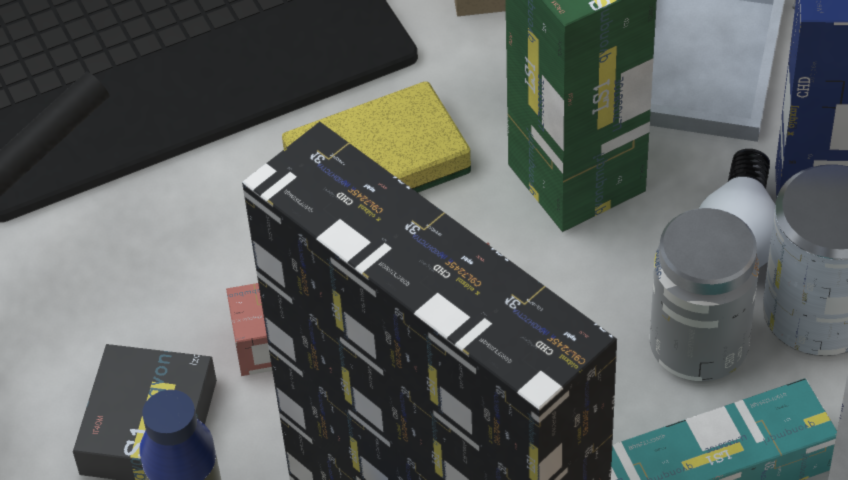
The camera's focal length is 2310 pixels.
camera range to the bottle at 176,440 (cm) = 132
camera-to-point 282,423 distance (cm) = 137
camera range to point 384,431 (cm) = 126
3D dist the jar at 703,294 to the bottle at 176,440 (cm) = 33
closest to lens, point 437,263 or the jar at 703,294 = point 437,263
point 545,417 to the box at 124,401 straight line (cm) = 41
depth reading for the box at 124,401 (cm) = 144
point 840,458 range from camera (cm) = 128
